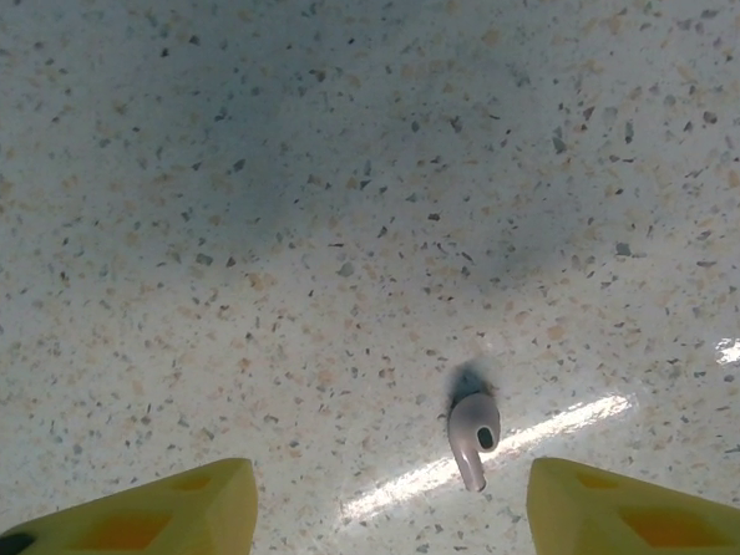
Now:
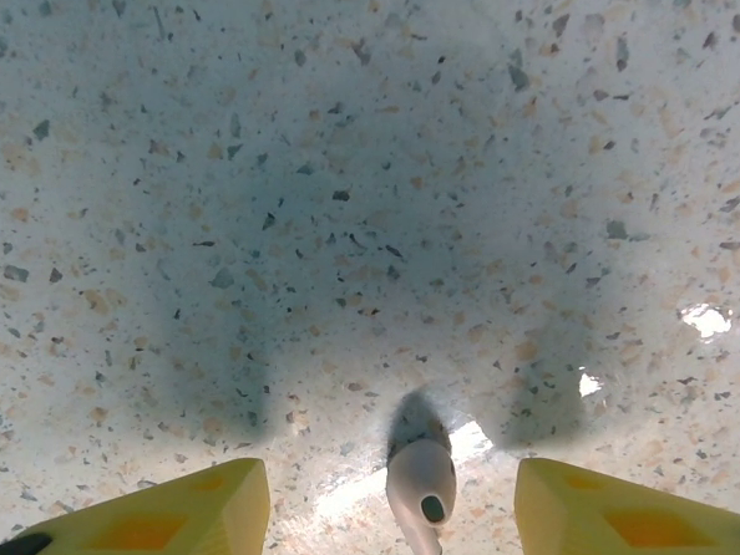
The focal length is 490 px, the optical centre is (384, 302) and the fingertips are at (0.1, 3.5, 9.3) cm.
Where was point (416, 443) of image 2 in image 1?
[472, 396]
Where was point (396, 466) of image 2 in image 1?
[457, 411]
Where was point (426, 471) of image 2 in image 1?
[481, 410]
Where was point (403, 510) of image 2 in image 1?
[460, 444]
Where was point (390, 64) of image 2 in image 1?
[474, 133]
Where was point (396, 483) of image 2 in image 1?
[457, 422]
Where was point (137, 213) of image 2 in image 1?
[293, 222]
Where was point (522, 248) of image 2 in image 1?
[556, 258]
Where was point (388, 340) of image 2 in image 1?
[457, 319]
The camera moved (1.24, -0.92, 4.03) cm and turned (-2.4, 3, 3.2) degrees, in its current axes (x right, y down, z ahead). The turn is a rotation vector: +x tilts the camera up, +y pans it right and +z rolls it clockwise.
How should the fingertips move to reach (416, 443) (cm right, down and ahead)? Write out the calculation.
Match in image 1: (472, 396)
Lens distortion: small
Without the rotation = (472, 396) rotated by (2.4, -3, -3.2) degrees = (450, 370)
Parallax in y = 370 - 443 = -73 px
Pixels from centre = 370 - 302 = 68 px
Depth = (focal length * move down - pixels from centre * move ahead) / parallax = (490 * (-0.92) - 68 * 4.03) / (-73) = (-450.8 - 274.04) / (-73) = -724.84 / (-73) = 9.9 cm
Right of the camera = (x - centre x) * depth / focal length = (416 - 384) * 9.9 / 490 = 0.6 cm
Down from the camera = (y - centre y) * depth / focal length = (443 - 302) * 9.9 / 490 = 2.8 cm
From the fingertips = (right, down, depth) - fingertips = (0.6, 2.8, 9.9) - (0.1, 3.5, 9.3) = (0.5, -0.7, 0.6) cm
Would closing now pinch that exact spot? maybe
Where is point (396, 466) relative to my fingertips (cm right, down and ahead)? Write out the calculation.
Match in image 1: (457, 411)
Lens distortion: small
Without the rotation = (457, 411) rotated by (2.4, -3, -3.2) degrees = (436, 386)
Parallax in y = 386 - 466 = -80 px
Pixels from centre = 386 - 302 = 84 px
Depth = (focal length * move down - pixels from centre * move ahead) / parallax = (490 * (-0.92) - 84 * 4.03) / (-80) = (-450.8 - 338.52) / (-80) = -789.32 / (-80) = 9.9 cm
Right of the camera = (x - centre x) * depth / focal length = (396 - 384) * 9.9 / 490 = 0.2 cm
Down from the camera = (y - centre y) * depth / focal length = (466 - 302) * 9.9 / 490 = 3.3 cm
From the fingertips = (right, down, depth) - fingertips = (0.2, 3.3, 9.9) - (0.1, 3.5, 9.3) = (0.1, -0.2, 0.6) cm
Would closing now pinch that exact spot? maybe
